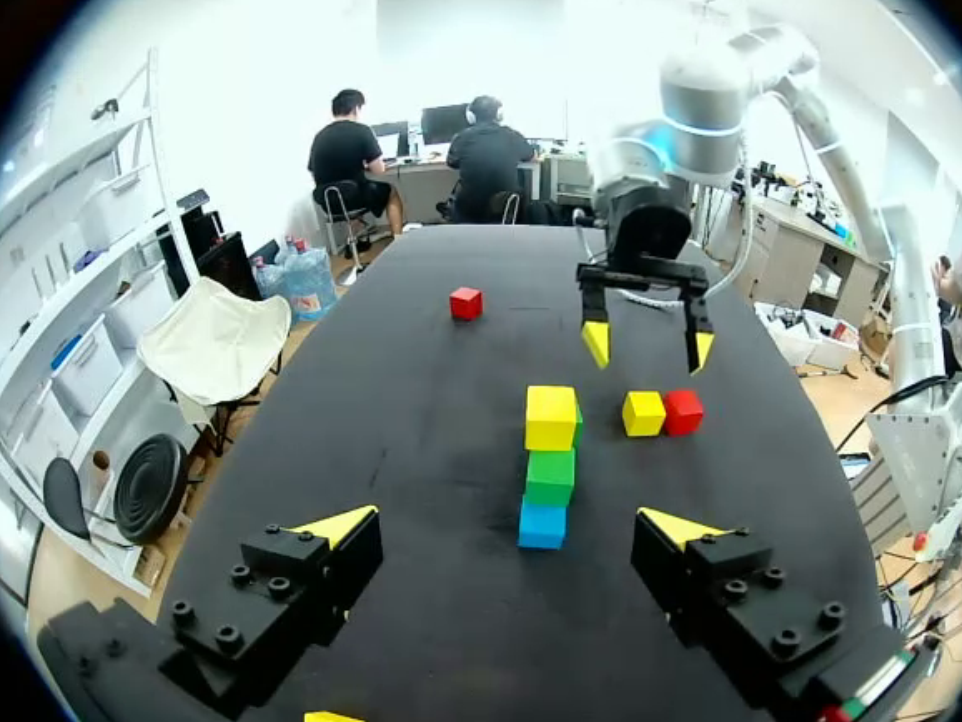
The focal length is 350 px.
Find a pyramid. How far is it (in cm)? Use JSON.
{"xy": [551, 471], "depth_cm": 21.5}
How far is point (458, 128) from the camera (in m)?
2.262
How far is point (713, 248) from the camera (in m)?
2.065
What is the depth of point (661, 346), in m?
0.405
